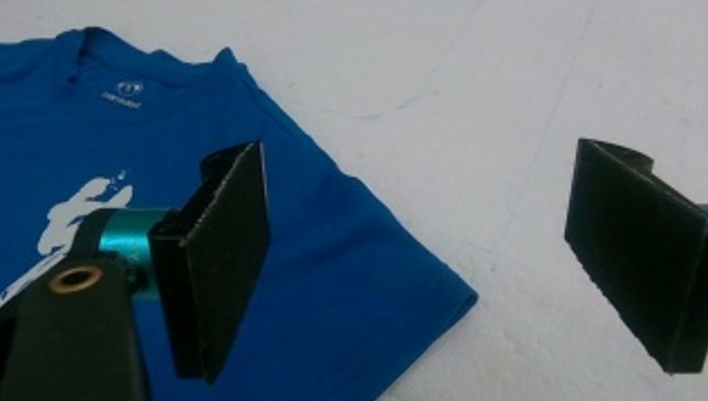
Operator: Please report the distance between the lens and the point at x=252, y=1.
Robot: Around 36.2 centimetres.
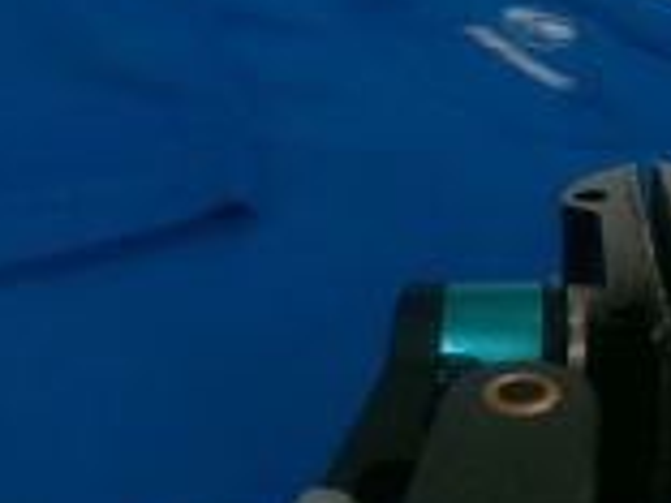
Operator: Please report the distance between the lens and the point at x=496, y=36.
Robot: Around 22.9 centimetres.
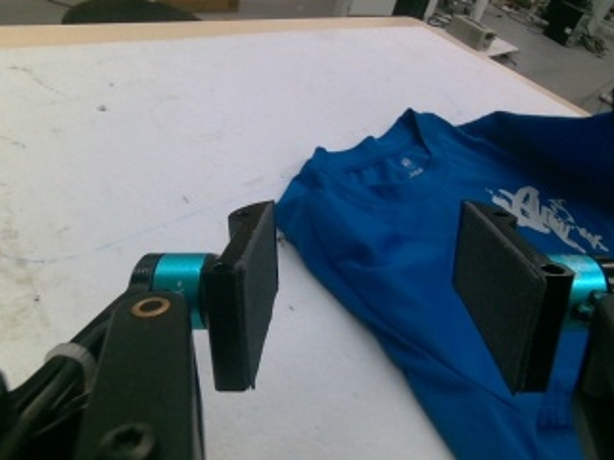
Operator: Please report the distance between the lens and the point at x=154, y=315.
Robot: Around 6.8 centimetres.
